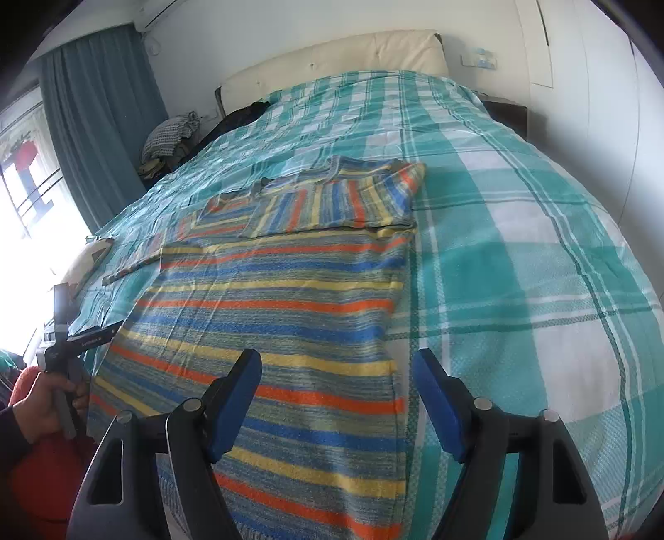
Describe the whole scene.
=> A striped garment in blue, yellow, orange and gray is spread out on a bed with a teal and white plaid cover. Two dark gripper fingers reach in from the bottom of the view, and a hand at the left holds a dark device. Behind the bed are a cream headboard and white walls, with a curtain and a bright window on the left.
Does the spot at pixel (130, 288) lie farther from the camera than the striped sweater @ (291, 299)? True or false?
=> True.
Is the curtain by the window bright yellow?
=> No, the curtain is a grayish blue.
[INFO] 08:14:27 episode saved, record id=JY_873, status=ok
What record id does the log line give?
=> The record id is JY_873.
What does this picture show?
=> It shows a bedroom where a striped, long-sleeved garment lies on a plaid-covered bed in front of a gripper, with a person's hand holding a dark device at the left.
